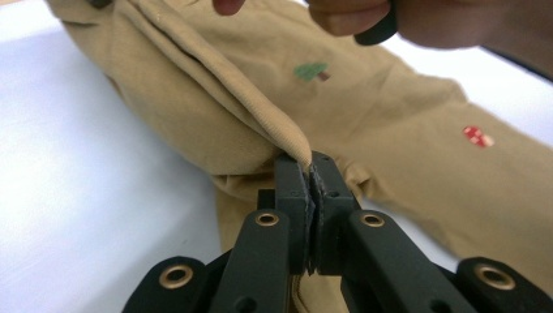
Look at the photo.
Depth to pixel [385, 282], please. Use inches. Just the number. 2.0
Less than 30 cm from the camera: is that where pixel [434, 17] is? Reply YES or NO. YES
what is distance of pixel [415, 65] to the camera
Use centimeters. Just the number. 28.9
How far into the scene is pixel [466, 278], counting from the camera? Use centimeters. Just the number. 5.6
